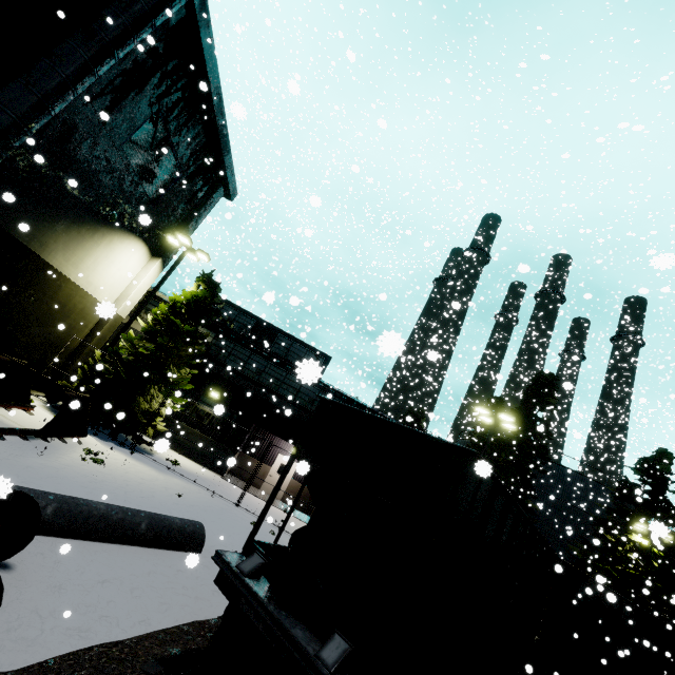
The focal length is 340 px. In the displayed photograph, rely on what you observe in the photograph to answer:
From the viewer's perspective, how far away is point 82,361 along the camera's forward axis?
684 inches

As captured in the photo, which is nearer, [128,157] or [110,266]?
[128,157]

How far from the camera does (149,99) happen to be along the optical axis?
537 inches

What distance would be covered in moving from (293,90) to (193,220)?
1895 cm

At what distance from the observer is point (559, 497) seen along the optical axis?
31312 mm

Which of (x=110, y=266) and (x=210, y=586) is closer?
(x=210, y=586)

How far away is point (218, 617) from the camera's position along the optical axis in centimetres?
659

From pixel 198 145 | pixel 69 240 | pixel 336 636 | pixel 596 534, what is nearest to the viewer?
pixel 336 636

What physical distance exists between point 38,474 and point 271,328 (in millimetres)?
18103

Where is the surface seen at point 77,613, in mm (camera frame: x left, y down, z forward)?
(3794, 4025, 4926)

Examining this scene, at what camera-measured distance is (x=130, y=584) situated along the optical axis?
617 cm

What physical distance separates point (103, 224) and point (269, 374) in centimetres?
1190

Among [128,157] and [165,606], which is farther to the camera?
[128,157]

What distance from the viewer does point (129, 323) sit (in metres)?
16.8

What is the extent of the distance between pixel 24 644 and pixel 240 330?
2222cm

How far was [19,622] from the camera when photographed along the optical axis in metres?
4.31

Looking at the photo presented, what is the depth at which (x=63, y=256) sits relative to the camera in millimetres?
13703

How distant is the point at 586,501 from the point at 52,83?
4324 centimetres

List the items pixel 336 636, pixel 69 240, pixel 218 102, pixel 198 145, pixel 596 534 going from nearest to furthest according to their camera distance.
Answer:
1. pixel 336 636
2. pixel 69 240
3. pixel 218 102
4. pixel 198 145
5. pixel 596 534

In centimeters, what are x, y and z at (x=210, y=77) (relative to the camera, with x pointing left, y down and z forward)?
(555, -1135, 1473)

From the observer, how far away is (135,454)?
48.8 feet

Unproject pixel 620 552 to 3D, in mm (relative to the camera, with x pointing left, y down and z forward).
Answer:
(-20688, 15680, 24656)

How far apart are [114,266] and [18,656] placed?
16.5m
